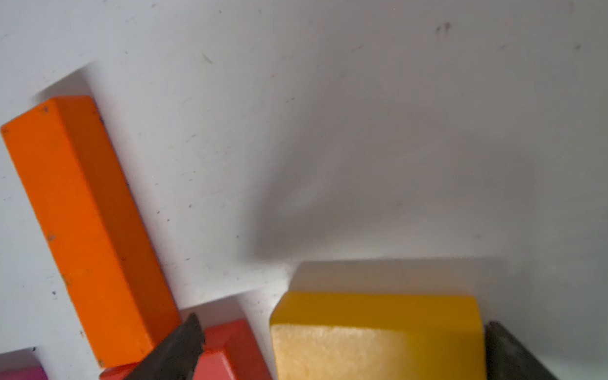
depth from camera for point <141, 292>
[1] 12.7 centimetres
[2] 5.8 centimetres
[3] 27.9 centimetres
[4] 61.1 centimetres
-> [1]
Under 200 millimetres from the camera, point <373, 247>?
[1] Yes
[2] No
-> [1]
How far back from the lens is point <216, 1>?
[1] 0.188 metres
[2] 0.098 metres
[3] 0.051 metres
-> [2]
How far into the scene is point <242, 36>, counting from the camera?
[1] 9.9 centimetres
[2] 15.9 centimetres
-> [1]
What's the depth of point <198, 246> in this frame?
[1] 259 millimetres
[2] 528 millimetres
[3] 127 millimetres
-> [3]
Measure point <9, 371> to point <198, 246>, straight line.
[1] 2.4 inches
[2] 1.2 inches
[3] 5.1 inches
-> [3]
